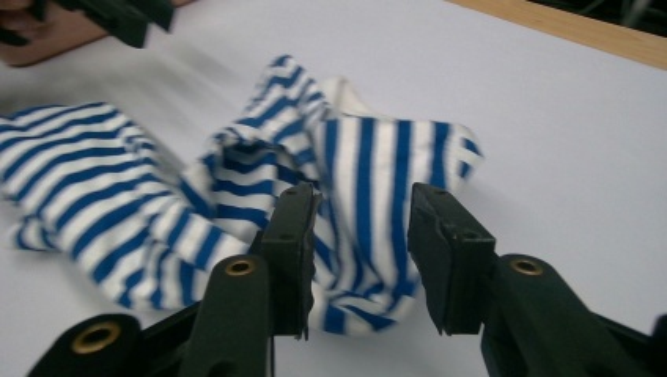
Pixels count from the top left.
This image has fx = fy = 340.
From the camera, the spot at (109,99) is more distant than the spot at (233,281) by 9.5 in.
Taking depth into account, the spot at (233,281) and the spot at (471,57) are 12.1 in apart.
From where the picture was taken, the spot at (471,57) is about 11.9 in away.
